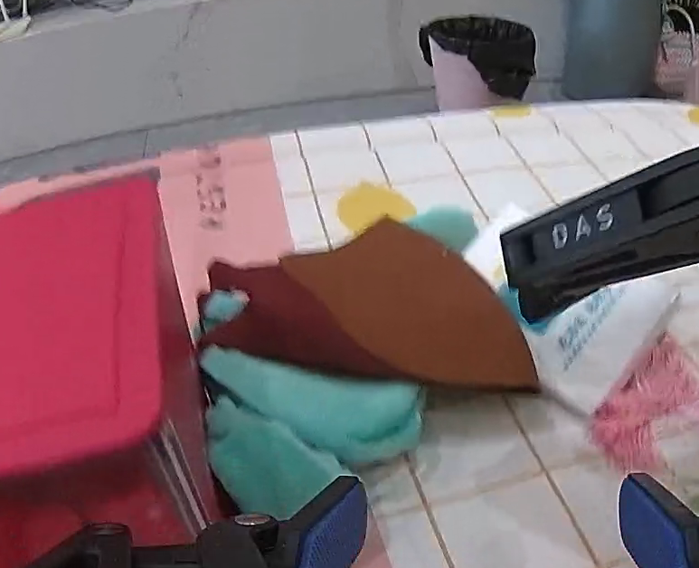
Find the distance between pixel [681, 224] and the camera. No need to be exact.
about 17 centimeters
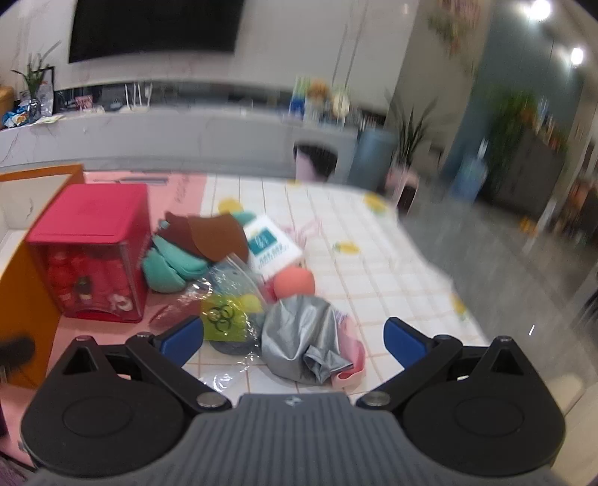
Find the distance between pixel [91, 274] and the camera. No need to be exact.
about 23 centimeters
